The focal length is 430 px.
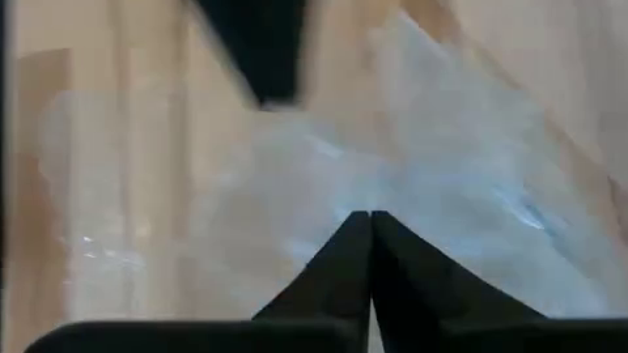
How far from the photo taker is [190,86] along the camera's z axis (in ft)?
0.902

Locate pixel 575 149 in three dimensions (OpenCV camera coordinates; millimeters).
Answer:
(143, -15, 223)

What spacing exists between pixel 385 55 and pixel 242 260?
0.149 m

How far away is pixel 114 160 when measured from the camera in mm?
281

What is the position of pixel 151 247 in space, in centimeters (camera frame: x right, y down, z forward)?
(-10.0, 4.4, 26.9)

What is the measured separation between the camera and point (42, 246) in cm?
28.5

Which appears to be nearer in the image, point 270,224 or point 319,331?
point 319,331

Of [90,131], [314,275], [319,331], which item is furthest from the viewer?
[90,131]

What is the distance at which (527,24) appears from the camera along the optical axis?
0.234m

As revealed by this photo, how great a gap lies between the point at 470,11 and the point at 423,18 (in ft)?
0.091

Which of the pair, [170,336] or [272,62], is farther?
[272,62]

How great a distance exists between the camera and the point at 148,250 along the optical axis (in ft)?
0.883

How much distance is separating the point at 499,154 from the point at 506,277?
2.64 inches

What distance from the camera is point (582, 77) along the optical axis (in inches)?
8.88

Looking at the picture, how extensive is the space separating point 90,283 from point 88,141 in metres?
0.091

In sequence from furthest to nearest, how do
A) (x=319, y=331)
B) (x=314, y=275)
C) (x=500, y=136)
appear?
1. (x=500, y=136)
2. (x=314, y=275)
3. (x=319, y=331)

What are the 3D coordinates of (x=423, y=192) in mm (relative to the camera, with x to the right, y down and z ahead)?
(62, 9, 238)

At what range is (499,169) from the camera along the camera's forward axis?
0.757 ft

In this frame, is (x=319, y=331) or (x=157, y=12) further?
(x=157, y=12)

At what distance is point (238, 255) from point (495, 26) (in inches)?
7.95

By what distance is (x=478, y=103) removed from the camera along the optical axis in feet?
0.774

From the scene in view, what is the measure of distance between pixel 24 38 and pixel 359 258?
13.19 inches

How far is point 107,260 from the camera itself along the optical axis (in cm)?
27.4
